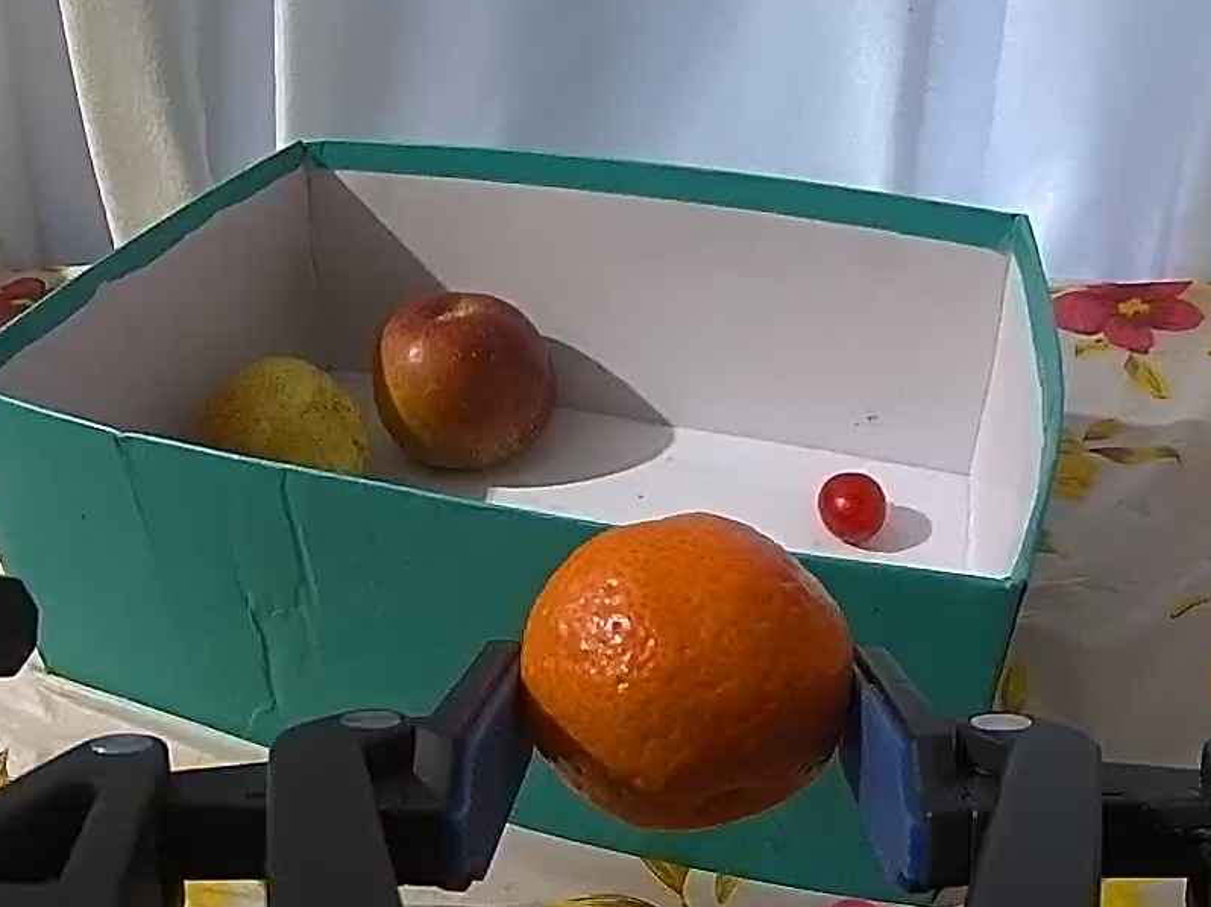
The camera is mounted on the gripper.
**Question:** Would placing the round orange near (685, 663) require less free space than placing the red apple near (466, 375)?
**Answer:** yes

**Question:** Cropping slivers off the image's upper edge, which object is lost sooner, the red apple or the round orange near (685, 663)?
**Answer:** the red apple

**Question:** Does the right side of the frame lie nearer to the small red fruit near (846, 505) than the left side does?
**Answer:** yes

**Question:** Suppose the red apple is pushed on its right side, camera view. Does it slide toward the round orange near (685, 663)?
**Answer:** no

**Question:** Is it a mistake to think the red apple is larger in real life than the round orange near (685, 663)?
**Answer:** no

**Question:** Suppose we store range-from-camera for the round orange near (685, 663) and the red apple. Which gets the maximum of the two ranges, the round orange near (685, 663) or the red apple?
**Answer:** the red apple

